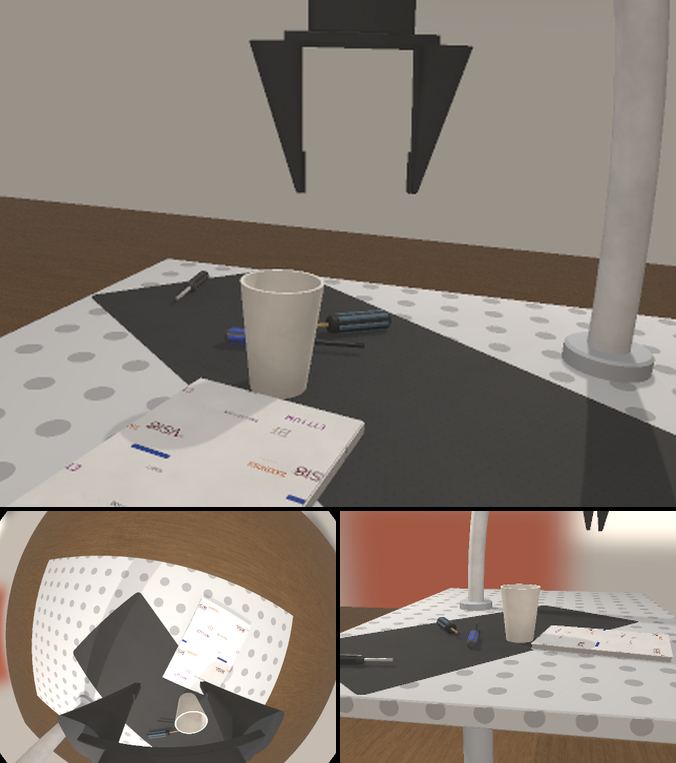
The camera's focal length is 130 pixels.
Of the screwdriver at <159, 733> and the cup at <189, 719>, the camera is farther from the screwdriver.
The depth at the book at <207, 648> is 307 mm.
Between the spot at <226, 627> and the spot at <139, 732>, the greater distance from the camera belongs to the spot at <139, 732>.
